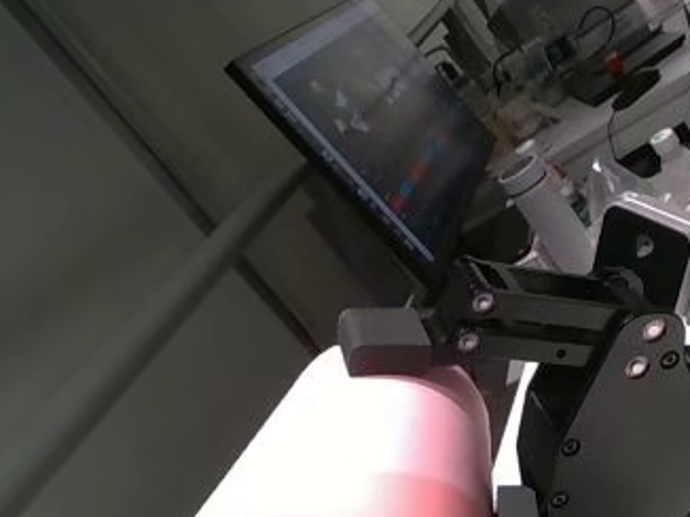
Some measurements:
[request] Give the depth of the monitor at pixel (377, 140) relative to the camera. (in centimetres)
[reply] 119.6cm
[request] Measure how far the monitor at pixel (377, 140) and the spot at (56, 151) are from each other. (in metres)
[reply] 0.472m
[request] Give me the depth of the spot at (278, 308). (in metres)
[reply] 1.501m
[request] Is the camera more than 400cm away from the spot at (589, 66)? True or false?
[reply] false
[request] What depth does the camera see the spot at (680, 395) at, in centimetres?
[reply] 18.4cm
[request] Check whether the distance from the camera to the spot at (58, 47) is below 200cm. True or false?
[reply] true
